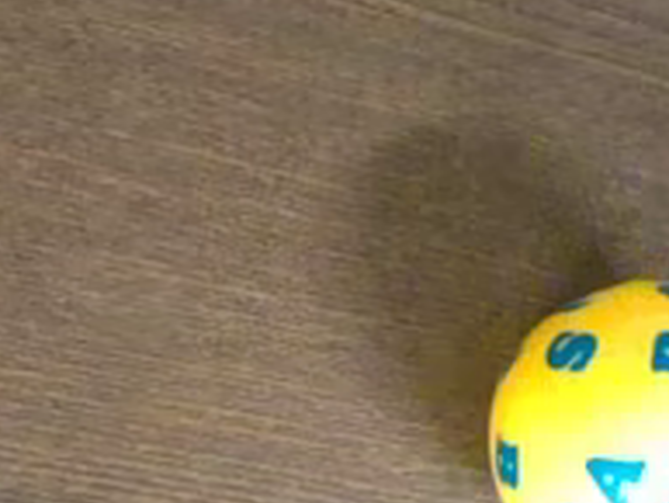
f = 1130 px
> what's the real distance point column 559, row 404 to point column 147, row 5
A rough figure will do.
13 cm
> Next, the distance between point column 64, row 64 and point column 532, row 5. A rough figure will do.
12 cm
> I'd like to know which is nearer the camera: point column 532, row 5 or point column 559, row 404.
point column 559, row 404
> i need the depth for point column 64, row 64
A rough figure will do.
26 cm
> Depth to point column 448, row 442, please. A rough figure will do.
27 cm
> What is the true 3D distance from point column 448, row 442 to point column 209, row 487? A rough figure will do.
6 cm
> Could you estimate how far point column 147, row 5 is from the camera? A rough figure will do.
27 cm
> Along the viewing direction, how far away is point column 209, row 487? A rough figure will do.
26 cm
